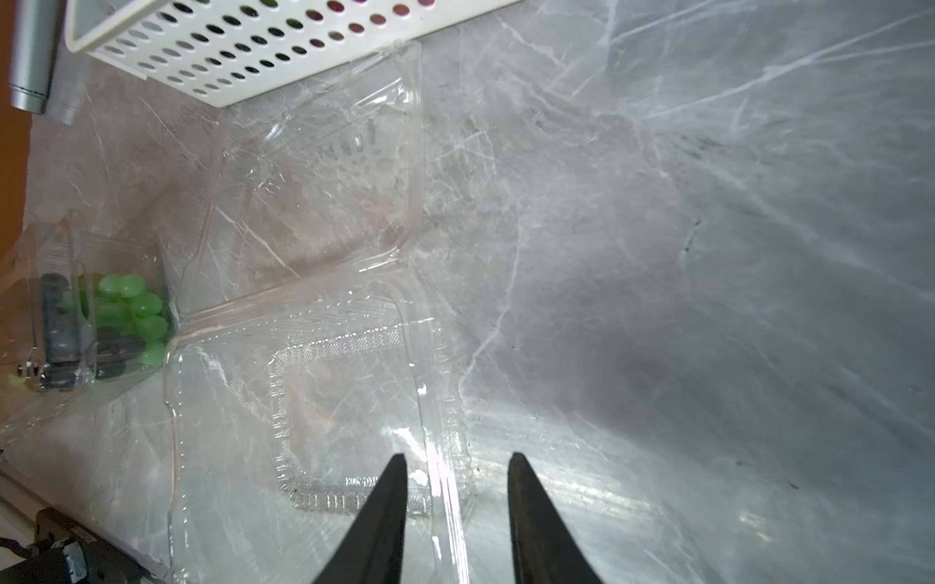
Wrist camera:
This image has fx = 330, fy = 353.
Q: For the tool to point directly at the white basket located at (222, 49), does it move up or down in the camera picture?
A: up
Q: If I wanted my jaws lined up with the white basket, how far would I slide sideways? [m] Positive means right.
A: -0.149
Q: How far the fingers are from the container located at (85, 319)? [m]
A: 0.301
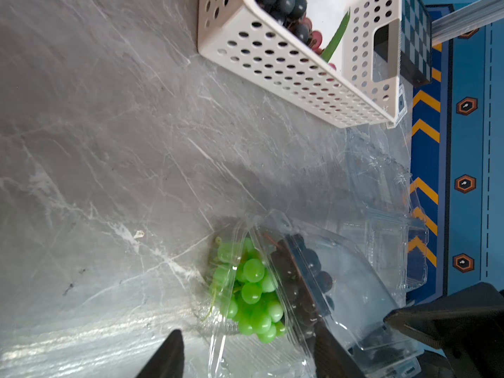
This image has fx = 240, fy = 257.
Q: For the tool to point directly at the white basket located at (243, 40), does it move up or down in the camera picture?
A: up
Q: If I wanted my jaws lined up with the white basket located at (243, 40), how far would I slide sideways? [m] Use signs: + is right.
A: -0.006
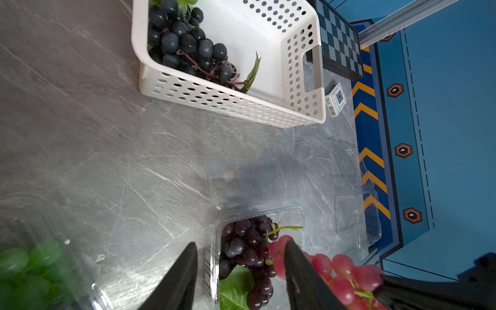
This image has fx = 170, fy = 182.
Q: For the tool to point directly at the green leaf located at (236, 285), does it move up or down in the camera picture?
A: down
Q: If I wanted my jaws lined up with the container located at (44, 237), how far would I slide sideways? [m] Positive means right.
A: -0.172
